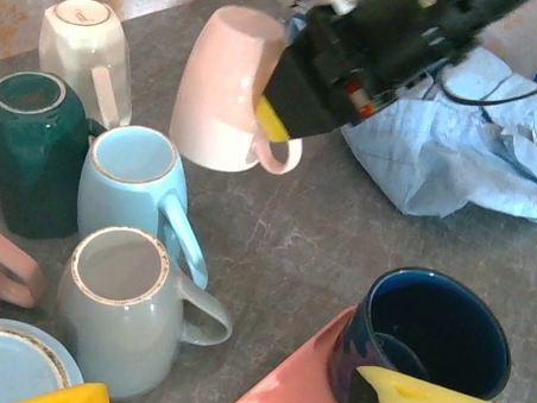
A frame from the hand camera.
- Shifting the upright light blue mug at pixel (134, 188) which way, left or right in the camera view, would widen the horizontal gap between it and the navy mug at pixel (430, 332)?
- left
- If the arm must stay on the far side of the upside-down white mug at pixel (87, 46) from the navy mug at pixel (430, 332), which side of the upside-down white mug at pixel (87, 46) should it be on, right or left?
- left
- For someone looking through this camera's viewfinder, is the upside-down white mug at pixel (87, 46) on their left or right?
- left
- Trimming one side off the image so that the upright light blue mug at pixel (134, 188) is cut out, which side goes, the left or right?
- left
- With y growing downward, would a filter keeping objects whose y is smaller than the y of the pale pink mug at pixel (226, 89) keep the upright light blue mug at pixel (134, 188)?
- no
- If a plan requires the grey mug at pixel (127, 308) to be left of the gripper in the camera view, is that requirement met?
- yes
